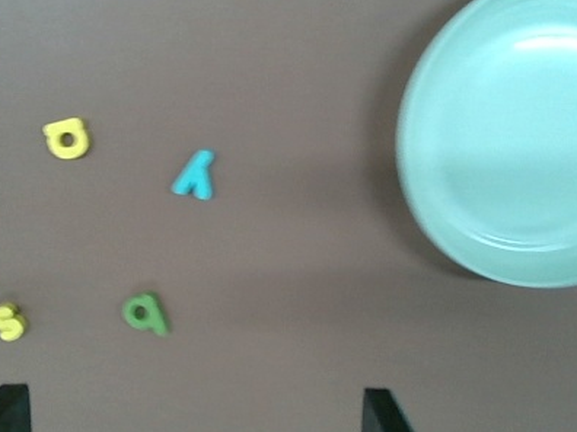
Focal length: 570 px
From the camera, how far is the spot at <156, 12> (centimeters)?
34.2 centimeters

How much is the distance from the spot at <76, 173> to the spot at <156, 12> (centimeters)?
11.8 centimeters

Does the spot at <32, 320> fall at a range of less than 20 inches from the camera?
Yes

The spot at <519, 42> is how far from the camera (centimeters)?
35.9 centimeters

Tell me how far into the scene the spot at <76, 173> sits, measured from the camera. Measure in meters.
0.366 meters

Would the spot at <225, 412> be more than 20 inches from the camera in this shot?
No

